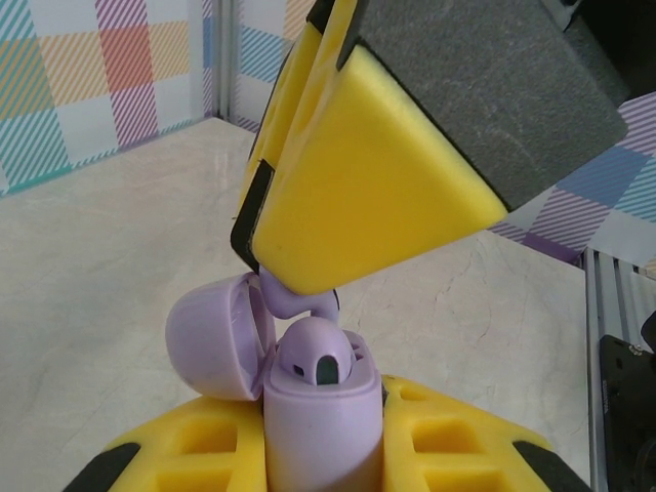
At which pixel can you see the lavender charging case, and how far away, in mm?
(321,429), 58 mm

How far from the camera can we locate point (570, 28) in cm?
7.3

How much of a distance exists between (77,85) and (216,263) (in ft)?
1.13

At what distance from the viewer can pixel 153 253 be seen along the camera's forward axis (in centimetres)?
47.3

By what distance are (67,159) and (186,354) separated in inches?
26.00

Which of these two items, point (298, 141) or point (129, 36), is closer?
point (298, 141)

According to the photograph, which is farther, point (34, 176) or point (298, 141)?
point (34, 176)

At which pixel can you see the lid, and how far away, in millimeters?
(213, 343), 60 millimeters

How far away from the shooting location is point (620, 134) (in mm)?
69

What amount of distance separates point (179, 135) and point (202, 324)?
723mm

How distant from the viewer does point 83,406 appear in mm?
324

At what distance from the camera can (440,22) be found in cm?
5.7

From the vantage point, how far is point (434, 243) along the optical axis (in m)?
0.07

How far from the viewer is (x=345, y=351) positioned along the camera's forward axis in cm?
6.6

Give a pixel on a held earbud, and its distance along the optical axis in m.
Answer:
[291, 298], 0.078 m

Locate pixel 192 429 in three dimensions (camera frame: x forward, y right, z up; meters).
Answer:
(0.066, -0.021, -0.030)

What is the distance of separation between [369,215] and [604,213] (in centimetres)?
70.9

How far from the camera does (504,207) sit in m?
0.06

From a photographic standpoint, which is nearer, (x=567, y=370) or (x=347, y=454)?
(x=347, y=454)

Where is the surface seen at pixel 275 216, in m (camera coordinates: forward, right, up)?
(0.068, -0.008, 0.005)
